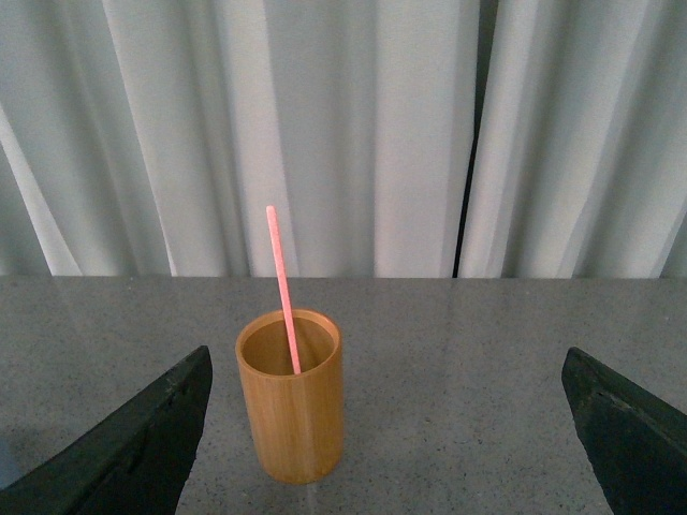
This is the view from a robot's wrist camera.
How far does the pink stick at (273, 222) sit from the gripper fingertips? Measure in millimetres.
263
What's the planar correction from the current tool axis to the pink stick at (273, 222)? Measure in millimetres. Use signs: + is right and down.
[-67, 77]
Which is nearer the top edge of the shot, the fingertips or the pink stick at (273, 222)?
the pink stick at (273, 222)
